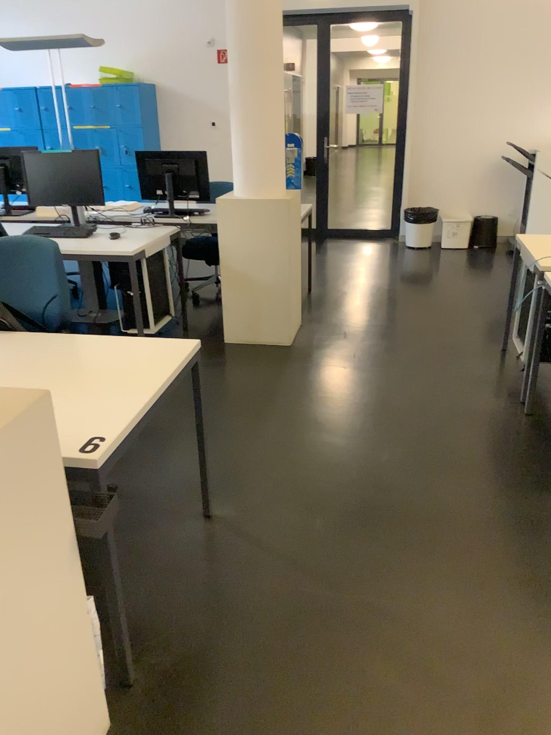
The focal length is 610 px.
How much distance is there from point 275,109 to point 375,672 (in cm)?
316

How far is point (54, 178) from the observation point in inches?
162

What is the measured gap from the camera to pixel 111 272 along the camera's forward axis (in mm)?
4484

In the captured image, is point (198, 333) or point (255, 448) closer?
point (255, 448)

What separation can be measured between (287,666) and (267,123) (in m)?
3.06

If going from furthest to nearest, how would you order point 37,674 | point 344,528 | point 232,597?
point 344,528 > point 232,597 > point 37,674

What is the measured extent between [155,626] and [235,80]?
9.75 feet

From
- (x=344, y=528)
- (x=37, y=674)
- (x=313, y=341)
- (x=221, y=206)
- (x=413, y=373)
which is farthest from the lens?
(x=313, y=341)

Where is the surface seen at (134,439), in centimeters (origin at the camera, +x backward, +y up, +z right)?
(-289, -38, -66)

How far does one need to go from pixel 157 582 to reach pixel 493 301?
3724mm

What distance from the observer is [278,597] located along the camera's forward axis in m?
1.97

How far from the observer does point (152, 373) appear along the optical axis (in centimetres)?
186

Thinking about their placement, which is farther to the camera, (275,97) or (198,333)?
(198,333)

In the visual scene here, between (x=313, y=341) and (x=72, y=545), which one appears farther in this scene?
(x=313, y=341)

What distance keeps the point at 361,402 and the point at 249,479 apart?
92 centimetres

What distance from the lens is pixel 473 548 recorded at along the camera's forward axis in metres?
2.17

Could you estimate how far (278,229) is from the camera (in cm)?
383

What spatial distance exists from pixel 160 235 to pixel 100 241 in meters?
0.40

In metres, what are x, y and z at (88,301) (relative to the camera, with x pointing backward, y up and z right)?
(-4.58, 0.43, -1.38)

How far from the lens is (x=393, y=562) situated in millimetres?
2117

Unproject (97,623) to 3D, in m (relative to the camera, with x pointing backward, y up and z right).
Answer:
(-1.80, -0.77, -0.52)

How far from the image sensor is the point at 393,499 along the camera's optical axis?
246 centimetres

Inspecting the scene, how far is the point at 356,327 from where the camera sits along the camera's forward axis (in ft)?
14.3
